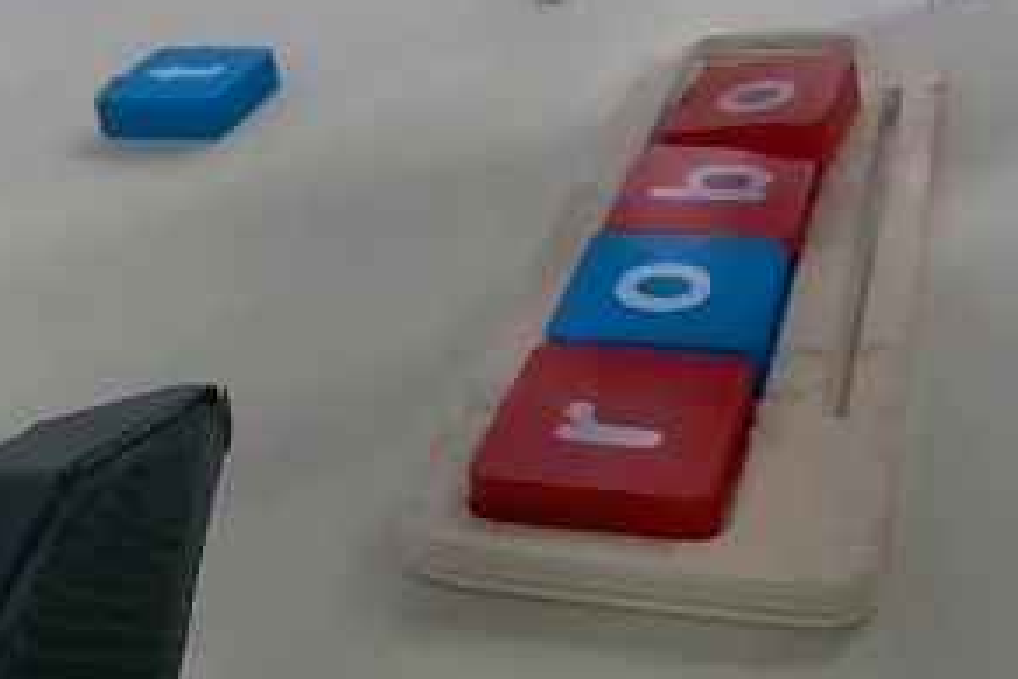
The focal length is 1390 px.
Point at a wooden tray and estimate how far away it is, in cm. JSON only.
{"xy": [795, 558], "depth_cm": 15.6}
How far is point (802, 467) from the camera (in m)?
0.168
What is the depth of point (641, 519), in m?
0.161
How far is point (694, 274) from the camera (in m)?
0.201
